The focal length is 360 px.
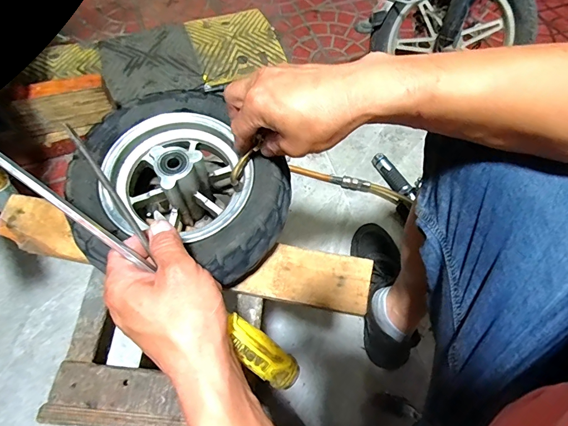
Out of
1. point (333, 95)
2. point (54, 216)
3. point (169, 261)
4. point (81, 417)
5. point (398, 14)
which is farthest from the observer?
point (398, 14)

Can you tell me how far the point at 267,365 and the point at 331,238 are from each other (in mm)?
527

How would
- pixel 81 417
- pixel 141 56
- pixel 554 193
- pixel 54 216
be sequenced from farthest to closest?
pixel 141 56 → pixel 54 216 → pixel 81 417 → pixel 554 193

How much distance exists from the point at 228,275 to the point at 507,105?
287 millimetres

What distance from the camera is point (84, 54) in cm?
103.4

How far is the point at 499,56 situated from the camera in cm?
28.6

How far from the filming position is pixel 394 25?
2.752 ft

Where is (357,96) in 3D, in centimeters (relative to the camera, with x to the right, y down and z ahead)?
(5.9, -9.4, 29.0)

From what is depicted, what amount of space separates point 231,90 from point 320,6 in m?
1.02

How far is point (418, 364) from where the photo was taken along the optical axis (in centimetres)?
70.3

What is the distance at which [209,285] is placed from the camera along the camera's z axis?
0.27 m

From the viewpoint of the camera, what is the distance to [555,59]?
0.27 metres

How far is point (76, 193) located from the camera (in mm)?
370

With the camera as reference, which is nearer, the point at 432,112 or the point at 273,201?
the point at 432,112

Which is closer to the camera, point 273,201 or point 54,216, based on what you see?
point 273,201

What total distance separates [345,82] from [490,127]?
12.4cm

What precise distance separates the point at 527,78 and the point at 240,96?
242mm

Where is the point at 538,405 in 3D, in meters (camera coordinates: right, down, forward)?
(0.220, 0.166, 0.310)

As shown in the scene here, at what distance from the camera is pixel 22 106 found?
0.78 m

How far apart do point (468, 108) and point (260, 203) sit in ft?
0.68

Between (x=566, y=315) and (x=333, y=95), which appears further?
(x=566, y=315)

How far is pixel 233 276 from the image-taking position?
1.231ft

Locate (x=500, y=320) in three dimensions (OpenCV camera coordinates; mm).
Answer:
(218, 108, 362)
